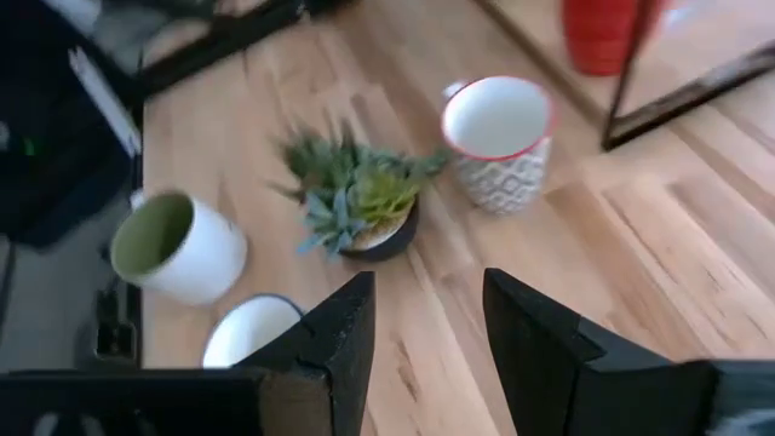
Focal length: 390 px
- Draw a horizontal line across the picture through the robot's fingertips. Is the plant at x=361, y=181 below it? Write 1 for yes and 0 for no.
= 0
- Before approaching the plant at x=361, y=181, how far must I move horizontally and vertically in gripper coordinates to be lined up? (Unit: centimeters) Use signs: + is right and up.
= [-4, -3]
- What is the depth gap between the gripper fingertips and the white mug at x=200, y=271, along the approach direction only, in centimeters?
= 24
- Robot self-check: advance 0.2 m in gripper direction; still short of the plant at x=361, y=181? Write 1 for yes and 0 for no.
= 1
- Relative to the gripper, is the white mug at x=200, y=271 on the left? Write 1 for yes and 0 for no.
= 1
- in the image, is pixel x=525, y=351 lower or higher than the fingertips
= lower
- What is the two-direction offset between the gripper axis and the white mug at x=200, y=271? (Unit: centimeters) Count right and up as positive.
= [-20, -12]
